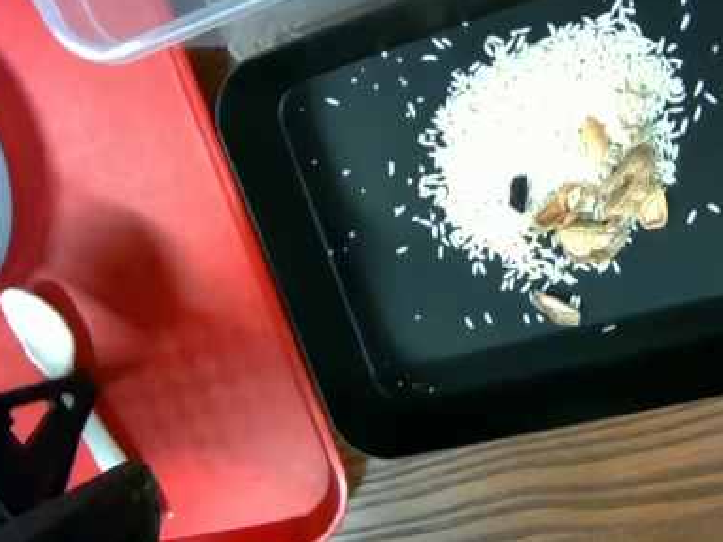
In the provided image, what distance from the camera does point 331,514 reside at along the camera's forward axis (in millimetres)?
337

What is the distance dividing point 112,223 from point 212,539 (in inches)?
7.55

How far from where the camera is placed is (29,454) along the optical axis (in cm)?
30.1

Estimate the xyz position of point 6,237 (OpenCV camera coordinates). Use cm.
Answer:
(-18.3, -1.8, 34.9)

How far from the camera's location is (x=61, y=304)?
36.2 centimetres

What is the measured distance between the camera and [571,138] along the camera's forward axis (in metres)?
0.252

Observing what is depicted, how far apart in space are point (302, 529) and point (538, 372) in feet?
0.537

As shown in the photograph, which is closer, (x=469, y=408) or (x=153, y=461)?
(x=469, y=408)

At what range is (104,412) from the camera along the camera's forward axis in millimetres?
376

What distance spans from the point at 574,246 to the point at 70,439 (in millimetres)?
263

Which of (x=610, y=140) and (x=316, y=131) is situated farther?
(x=316, y=131)

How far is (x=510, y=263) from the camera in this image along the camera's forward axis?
0.280m

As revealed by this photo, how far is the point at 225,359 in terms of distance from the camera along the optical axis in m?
0.341

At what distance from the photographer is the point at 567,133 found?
25.3 cm

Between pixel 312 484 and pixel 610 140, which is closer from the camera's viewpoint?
pixel 610 140

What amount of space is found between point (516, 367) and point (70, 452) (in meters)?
0.222

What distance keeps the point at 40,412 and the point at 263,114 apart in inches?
9.10

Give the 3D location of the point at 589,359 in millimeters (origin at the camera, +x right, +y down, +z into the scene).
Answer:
(110, 43, 282)

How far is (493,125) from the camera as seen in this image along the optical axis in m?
0.264

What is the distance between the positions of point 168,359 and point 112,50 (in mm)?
193

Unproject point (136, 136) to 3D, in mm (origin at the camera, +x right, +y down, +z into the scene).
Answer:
(-108, -66, 319)

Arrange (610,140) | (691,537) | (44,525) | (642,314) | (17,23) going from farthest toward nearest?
(17,23)
(691,537)
(642,314)
(610,140)
(44,525)

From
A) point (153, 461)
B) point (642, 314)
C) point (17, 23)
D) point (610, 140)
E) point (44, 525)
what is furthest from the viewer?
point (153, 461)
